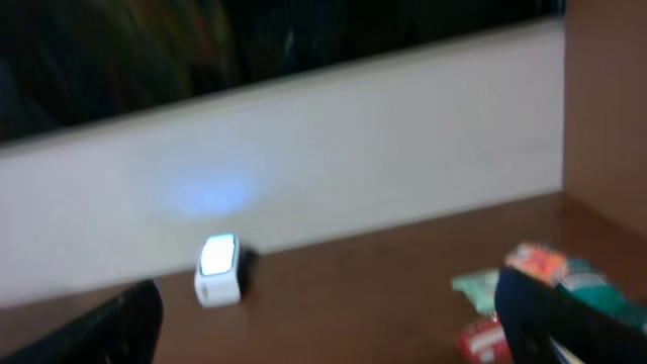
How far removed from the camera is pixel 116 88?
0.675m

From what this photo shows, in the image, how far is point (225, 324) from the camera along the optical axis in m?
0.597

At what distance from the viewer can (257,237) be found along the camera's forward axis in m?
0.783

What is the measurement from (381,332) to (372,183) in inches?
12.82

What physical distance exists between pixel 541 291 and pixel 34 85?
0.899m

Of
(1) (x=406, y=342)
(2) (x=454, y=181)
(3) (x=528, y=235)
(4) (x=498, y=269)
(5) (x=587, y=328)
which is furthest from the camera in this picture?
(2) (x=454, y=181)

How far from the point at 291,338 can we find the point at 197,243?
365 mm

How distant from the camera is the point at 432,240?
0.684 m

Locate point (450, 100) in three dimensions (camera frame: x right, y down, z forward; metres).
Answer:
(0.268, -0.165, 0.674)

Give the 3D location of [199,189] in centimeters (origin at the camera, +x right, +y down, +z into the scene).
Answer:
(-26.9, 2.0, 73.0)

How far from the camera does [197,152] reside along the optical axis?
27.47 inches

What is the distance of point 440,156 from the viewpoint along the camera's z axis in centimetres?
72.1

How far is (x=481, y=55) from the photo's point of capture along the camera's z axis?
0.643 m

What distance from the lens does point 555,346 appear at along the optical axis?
7.5cm

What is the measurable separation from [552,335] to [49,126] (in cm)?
90.5

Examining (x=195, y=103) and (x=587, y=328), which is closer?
(x=587, y=328)

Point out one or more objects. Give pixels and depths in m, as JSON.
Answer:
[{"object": "red bar", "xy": [475, 340], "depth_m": 0.449}, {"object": "scanner", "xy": [217, 270], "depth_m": 0.642}]

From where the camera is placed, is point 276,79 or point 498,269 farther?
point 276,79
